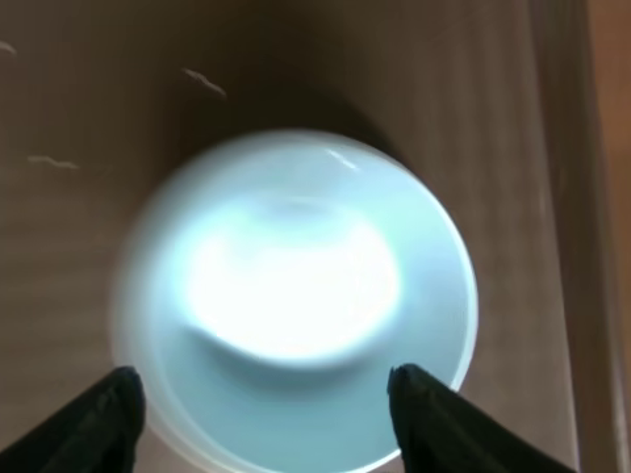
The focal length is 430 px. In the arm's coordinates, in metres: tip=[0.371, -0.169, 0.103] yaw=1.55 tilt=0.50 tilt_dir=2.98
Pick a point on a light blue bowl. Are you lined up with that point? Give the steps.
Light blue bowl: pixel (295, 287)
Where the gripper would land: (242, 317)
Offset right in the image ≈ 0.025 m
Offset up in the image ≈ 0.014 m
Image right, in the arm's axes = (cos(yaw), sin(yaw)) = (cos(1.55), sin(1.55)) = (0.021, 1.000)
Image up, in the arm's axes = (-sin(yaw), cos(yaw)) = (-1.000, 0.021)
Move = offset right × image right + offset up × image up = 0.025 × (0.021, 1.000) + 0.014 × (-1.000, 0.021) = (-0.013, 0.025) m
New position = tip + move = (0.371, -0.169) + (-0.013, 0.025) = (0.358, -0.144) m
Length of the move = √((-0.013)² + 0.025²) = 0.028 m
Lined up (within 0.02 m)? 0.028 ≥ 0.02, so no
